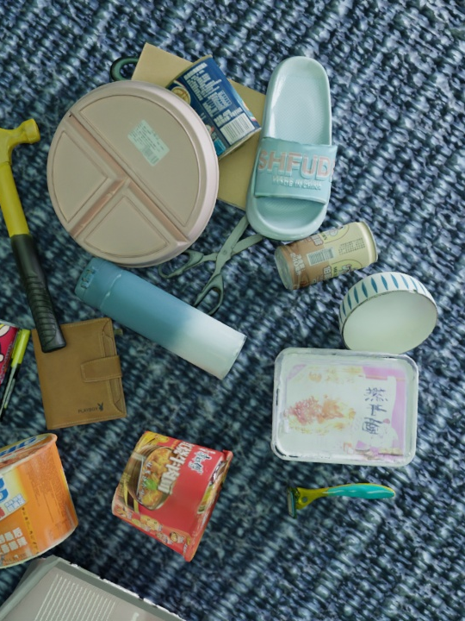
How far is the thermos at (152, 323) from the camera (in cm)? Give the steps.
Edges: (81, 273), (237, 358)
Physical span across the view ≈ 22.1 cm
Span in pixels = √((237 - 81)² + (358 - 273)²) = 178 px
Focal length ≈ 790 px
Depth = focal length × physical span / span in pixels = 790 × 22.1 / 178 = 98.1 cm
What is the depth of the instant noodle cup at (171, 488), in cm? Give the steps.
Edges: (230, 451), (185, 560)
Physical span across the view ≈ 14.1 cm
Span in pixels = √((230 - 185)² + (560 - 451)²) = 118 px
Depth = focal length × physical span / span in pixels = 790 × 14.1 / 118 = 94.4 cm
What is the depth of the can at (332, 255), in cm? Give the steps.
Edges: (277, 270), (374, 239)
Physical span across the view ≈ 12.7 cm
Span in pixels = √((374 - 277)² + (270 - 239)²) = 102 px
Depth = focal length × physical span / span in pixels = 790 × 12.7 / 102 = 98.4 cm
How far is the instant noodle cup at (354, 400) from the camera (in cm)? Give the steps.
Edges: (272, 406), (417, 406)
Physical span across the view ≈ 17.9 cm
Span in pixels = 417 - 272 = 145 px
Depth = focal length × physical span / span in pixels = 790 × 17.9 / 145 = 97.5 cm
